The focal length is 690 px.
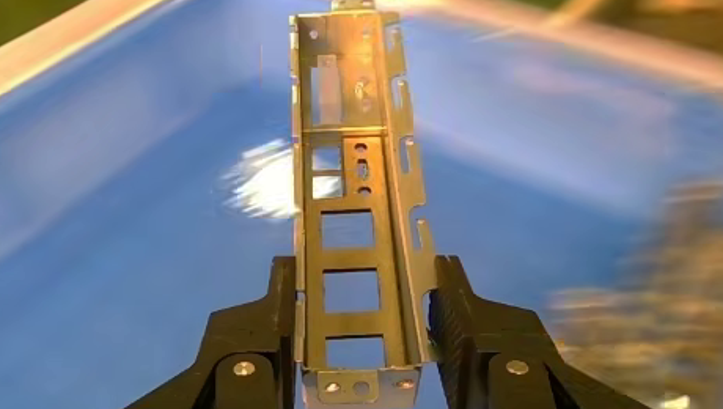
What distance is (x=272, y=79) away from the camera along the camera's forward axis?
46.2 cm

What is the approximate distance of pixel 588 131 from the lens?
356 mm

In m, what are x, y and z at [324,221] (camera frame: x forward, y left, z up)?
(0.183, 0.010, -0.005)

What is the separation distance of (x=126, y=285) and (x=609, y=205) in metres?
0.250

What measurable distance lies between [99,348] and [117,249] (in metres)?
0.064

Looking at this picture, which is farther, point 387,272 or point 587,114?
point 587,114

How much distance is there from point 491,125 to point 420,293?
0.238 meters

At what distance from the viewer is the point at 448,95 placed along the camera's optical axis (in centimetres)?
38.7

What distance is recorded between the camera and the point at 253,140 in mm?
426

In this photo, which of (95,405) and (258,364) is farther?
(95,405)

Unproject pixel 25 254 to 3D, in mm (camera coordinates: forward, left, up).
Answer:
(355, 179, -26)

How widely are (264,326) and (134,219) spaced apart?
0.867 ft

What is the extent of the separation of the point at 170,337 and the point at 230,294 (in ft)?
0.120

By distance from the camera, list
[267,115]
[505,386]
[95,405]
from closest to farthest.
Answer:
1. [505,386]
2. [95,405]
3. [267,115]

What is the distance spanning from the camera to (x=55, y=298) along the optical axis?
334 millimetres

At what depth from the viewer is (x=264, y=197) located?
15.30 inches

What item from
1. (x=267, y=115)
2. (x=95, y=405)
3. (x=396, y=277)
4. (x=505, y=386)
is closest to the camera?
(x=505, y=386)

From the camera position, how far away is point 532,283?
32.8cm

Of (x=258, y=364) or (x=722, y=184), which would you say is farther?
(x=722, y=184)

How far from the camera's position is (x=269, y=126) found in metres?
0.437

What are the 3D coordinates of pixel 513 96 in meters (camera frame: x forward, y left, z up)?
(0.367, -0.078, 0.055)

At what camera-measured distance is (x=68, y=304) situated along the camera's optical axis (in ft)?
1.084

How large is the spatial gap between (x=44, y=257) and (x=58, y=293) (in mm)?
29
